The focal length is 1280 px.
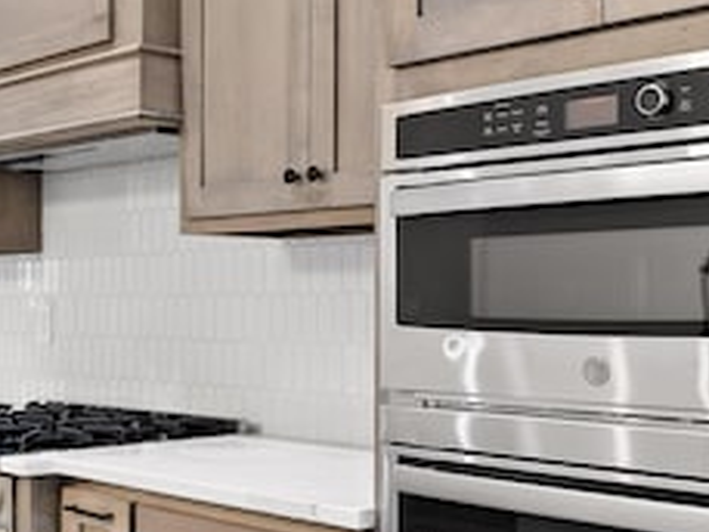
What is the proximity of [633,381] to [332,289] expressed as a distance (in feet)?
4.67

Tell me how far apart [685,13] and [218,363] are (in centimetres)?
189

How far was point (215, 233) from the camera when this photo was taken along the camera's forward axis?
2762mm

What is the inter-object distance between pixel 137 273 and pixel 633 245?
6.81 feet

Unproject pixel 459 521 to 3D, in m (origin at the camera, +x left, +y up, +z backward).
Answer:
(-0.14, -0.36, -1.81)

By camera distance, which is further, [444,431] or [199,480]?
[199,480]

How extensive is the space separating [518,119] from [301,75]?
872mm

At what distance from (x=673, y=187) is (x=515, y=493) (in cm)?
45

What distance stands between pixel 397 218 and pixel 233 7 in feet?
3.15

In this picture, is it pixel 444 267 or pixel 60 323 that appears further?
pixel 60 323

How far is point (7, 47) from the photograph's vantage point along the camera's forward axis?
3.09 meters

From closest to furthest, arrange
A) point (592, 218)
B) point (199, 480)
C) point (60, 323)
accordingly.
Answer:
point (592, 218), point (199, 480), point (60, 323)

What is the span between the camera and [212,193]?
8.92ft

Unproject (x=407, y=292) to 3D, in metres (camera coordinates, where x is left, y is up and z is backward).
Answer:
(-0.07, -0.04, -1.89)

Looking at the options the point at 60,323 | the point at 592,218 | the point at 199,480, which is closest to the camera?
the point at 592,218

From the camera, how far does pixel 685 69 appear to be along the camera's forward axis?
62.5 inches

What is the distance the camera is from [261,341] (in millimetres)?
3139

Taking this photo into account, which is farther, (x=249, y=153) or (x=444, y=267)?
(x=249, y=153)

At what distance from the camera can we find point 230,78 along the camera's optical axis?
269 cm

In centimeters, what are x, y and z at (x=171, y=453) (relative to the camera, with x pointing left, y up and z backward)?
(40, -41, -273)

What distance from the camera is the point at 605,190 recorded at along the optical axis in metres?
1.65

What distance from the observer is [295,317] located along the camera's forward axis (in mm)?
3055

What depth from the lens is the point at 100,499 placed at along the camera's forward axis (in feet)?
8.32
